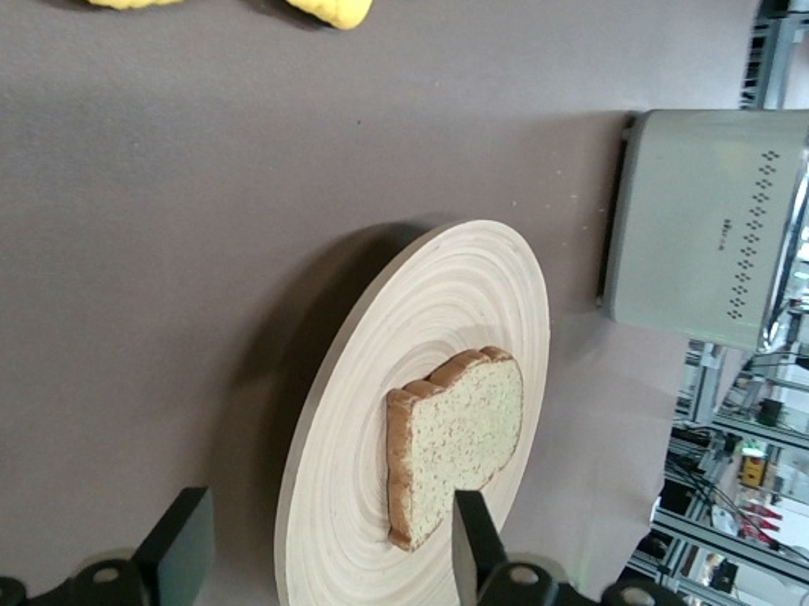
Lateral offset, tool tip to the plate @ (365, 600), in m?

right by 0.008m

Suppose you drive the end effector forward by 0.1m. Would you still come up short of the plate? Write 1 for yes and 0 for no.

1

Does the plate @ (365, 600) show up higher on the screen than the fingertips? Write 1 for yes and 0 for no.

0

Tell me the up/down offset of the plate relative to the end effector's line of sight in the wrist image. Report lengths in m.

down by 0.135m

